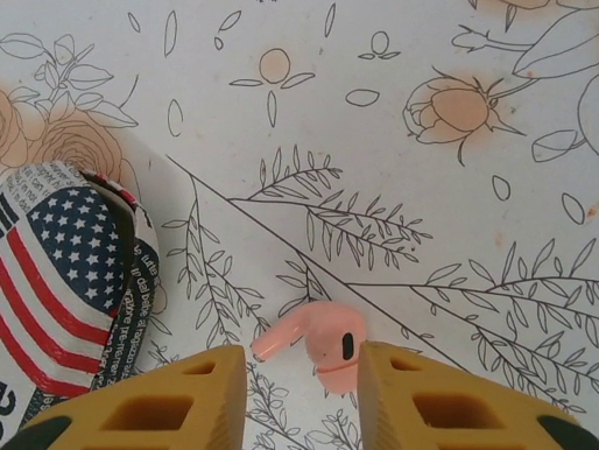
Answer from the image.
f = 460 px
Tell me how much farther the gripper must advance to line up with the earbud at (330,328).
about 20 mm

